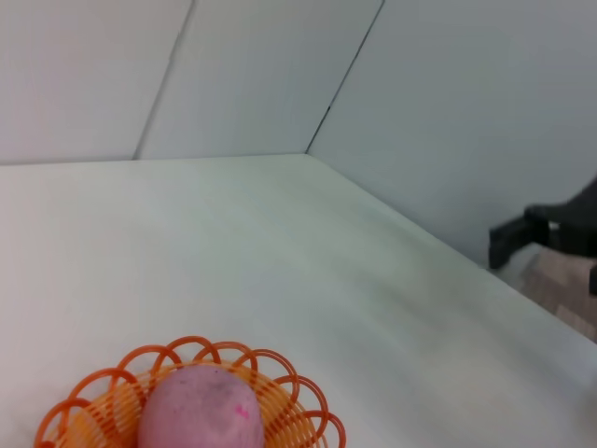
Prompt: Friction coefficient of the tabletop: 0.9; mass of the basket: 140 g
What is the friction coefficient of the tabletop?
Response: The friction coefficient of the tabletop is 0.9.

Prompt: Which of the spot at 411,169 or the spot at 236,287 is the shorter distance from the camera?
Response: spot at 236,287

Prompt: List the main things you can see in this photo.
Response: There is a pale tabletop, an orange basket, a rounded pinkish object, light walls and a blurry dark shape at the right.

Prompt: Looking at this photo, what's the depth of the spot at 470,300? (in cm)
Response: 68.5

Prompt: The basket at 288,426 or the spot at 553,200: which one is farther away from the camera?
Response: spot at 553,200

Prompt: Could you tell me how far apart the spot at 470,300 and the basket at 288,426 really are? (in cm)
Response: 42.8

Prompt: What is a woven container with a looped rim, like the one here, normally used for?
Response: Holding fruit or small items

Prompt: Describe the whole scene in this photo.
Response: A pale, mostly empty tabletop stands against plain light walls. At the bottom edge, an orange basket with a looped rim holds a rounded pinkish object. A blurry dark shape comes in from the right edge.

